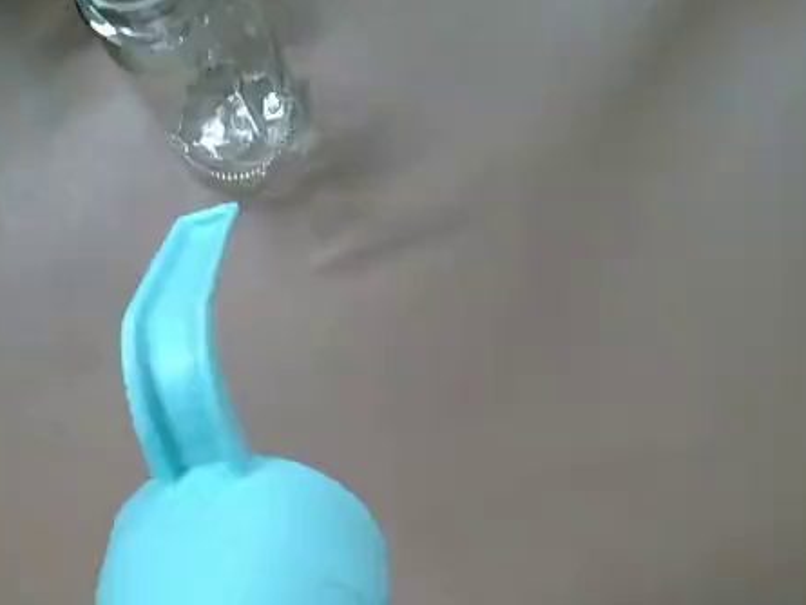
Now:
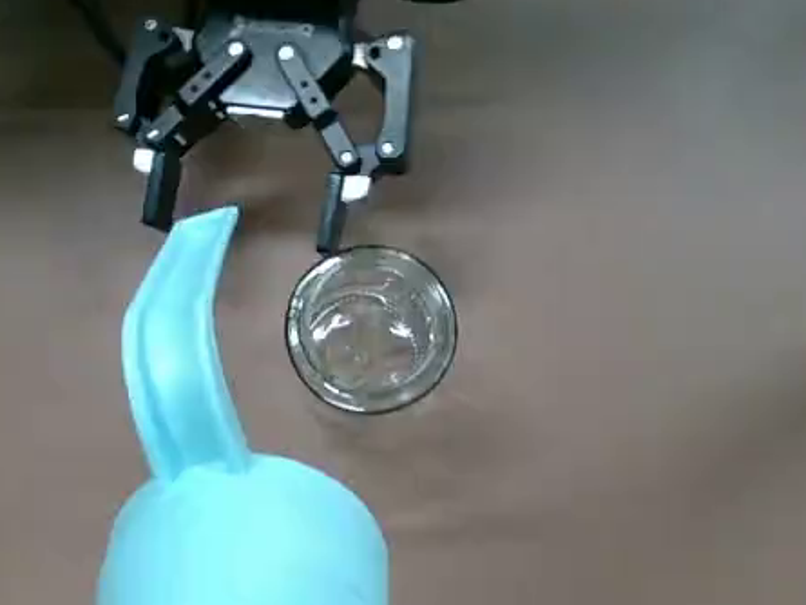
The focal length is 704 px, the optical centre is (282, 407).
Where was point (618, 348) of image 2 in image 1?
[479, 21]
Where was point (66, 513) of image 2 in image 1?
[5, 355]
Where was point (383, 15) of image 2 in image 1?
out of view
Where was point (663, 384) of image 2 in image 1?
[535, 40]
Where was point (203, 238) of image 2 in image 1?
moved
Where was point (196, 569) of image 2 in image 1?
moved
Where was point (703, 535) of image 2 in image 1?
[622, 171]
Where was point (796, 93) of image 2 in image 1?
out of view
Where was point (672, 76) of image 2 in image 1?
out of view
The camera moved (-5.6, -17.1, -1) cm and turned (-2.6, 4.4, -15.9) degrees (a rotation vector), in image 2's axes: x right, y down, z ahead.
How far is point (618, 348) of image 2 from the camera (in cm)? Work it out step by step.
In image 1: (479, 21)
Lens distortion: small
Corrected for the turn = (479, 21) rotated by (2.6, -4.4, 15.9) degrees = (528, 51)
Disparity in y = 51 − 348 = -297 px
Pixels from centre = 51 − 407 = -356 px
Depth = (focal length × move down − pixels from centre × move ahead) ÷ disparity = (704 × (-17.1) − (-356) × (-1)) ÷ (-297) = (-12038.4 − 356) ÷ (-297) = -12394.4 ÷ (-297) = 41.7 cm
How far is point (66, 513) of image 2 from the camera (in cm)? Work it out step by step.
In image 1: (5, 355)
Lens distortion: small
Corrected for the turn = (5, 355) rotated by (2.6, -4.4, 15.9) degrees = (-30, 236)
Disparity in y = 236 − 513 = -277 px
Pixels from centre = 236 − 407 = -171 px
Depth = (focal length × move down − pixels from centre × move ahead) ÷ disparity = (704 × (-17.1) − (-171) × (-1)) ÷ (-277) = (-12038.4 − 171) ÷ (-277) = -12209.4 ÷ (-277) = 44.1 cm
